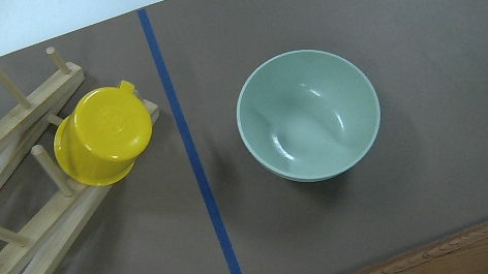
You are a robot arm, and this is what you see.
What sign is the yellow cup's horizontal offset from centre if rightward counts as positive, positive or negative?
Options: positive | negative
negative
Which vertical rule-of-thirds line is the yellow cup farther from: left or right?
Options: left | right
right
